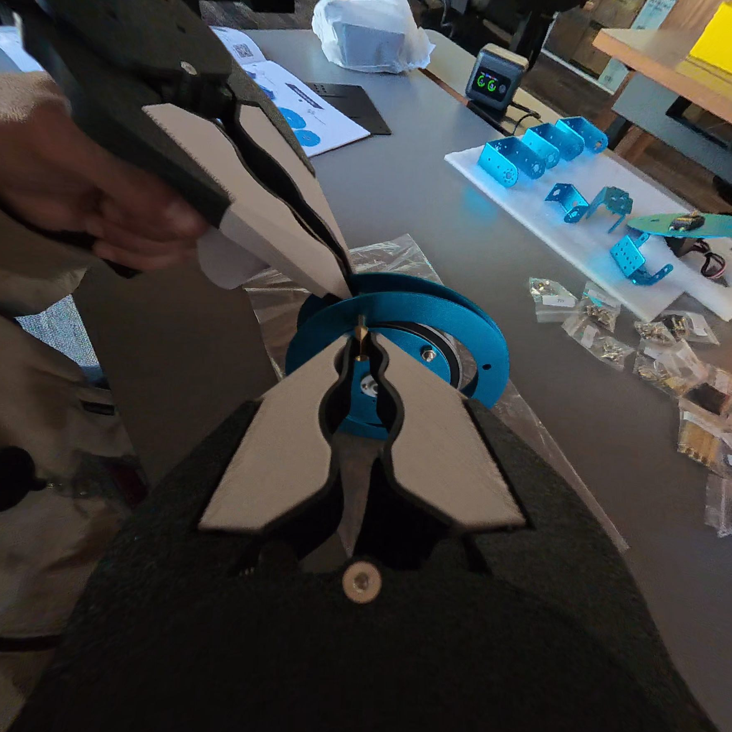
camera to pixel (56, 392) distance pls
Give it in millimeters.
Roughly 216mm.
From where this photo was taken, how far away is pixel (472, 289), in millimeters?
Around 324mm.
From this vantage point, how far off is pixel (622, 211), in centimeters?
Roughly 39.6cm from the viewpoint.
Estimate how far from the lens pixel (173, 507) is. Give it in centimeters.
Roughly 6.6cm.
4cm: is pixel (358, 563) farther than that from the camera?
Yes.
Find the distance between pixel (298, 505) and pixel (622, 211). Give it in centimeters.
Estimated: 50.1cm.
